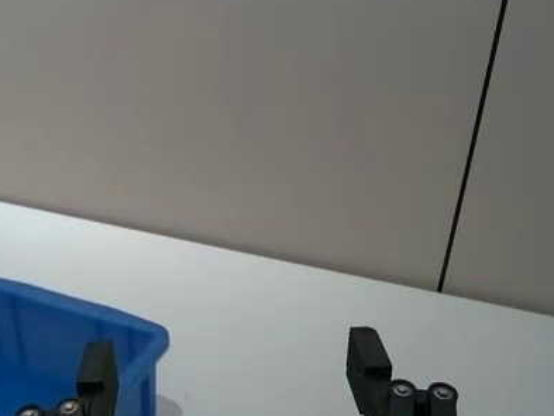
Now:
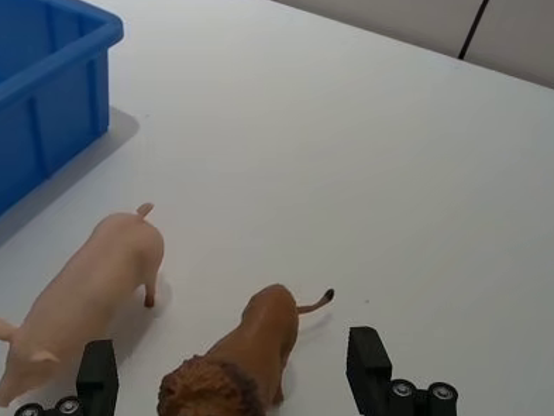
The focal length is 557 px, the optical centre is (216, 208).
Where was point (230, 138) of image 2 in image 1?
[265, 412]
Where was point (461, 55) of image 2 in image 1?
[440, 288]
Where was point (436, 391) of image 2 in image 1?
on the gripper
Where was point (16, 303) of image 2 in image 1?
out of view
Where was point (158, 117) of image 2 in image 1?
[197, 399]
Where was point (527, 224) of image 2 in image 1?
out of view
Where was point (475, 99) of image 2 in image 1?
[465, 332]
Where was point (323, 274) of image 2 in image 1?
out of view
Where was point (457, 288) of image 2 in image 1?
out of view
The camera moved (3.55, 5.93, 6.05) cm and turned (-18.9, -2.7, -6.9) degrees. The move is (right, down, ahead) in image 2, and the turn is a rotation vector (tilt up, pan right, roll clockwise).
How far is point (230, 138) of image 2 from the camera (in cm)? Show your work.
Same point in image 1: (265, 412)
Lens distortion: small
Corrected for the turn = (265, 412) rotated by (18.9, 2.7, 6.9) degrees = (275, 226)
Shift in y = 226 − 138 = 88 px
Pixels from centre = 226 − 208 = 18 px
Depth = (focal length × move down − pixels from centre × move ahead) / shift = (557 × 5.93 − 18 × 6.05) / 88 = (3303.01 − 108.9) / 88 = 3194.11 / 88 = 36.3 cm
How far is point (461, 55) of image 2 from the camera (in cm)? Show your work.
Same point in image 1: (440, 288)
Lens distortion: small
Corrected for the turn = (440, 288) rotated by (18.9, 2.7, 6.9) degrees = (471, 131)
Shift in y = 131 − 55 = 76 px
Pixels from centre = 131 − 208 = -77 px
Depth = (focal length × move down − pixels from centre × move ahead) / shift = (557 × 5.93 − (-77) × 6.05) / 76 = (3303.01 − (-465.85)) / 76 = 3768.86 / 76 = 49.6 cm
